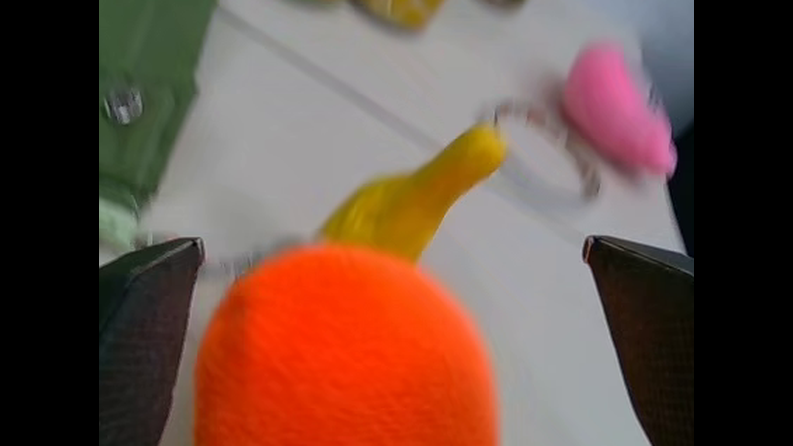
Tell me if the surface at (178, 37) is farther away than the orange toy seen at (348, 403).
Yes.

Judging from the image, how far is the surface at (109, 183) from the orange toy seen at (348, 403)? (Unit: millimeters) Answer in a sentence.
I'd say 133 millimeters.

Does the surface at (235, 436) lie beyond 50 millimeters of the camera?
Yes.

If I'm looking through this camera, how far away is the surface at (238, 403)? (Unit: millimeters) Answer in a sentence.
The camera is 99 millimeters from the surface at (238, 403).

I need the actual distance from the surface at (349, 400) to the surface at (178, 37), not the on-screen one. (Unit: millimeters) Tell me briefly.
Somewhere around 204 millimeters.

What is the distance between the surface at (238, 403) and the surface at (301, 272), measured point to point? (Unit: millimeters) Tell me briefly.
Around 27 millimeters.

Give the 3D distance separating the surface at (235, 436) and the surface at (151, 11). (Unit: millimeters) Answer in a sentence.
That's roughly 213 millimeters.

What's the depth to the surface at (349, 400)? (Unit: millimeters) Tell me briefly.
Looks like 94 millimeters.

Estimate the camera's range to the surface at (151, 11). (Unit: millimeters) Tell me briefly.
About 240 millimeters.

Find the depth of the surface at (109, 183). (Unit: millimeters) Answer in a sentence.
It's roughly 181 millimeters from the lens.

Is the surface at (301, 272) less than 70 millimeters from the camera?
No.

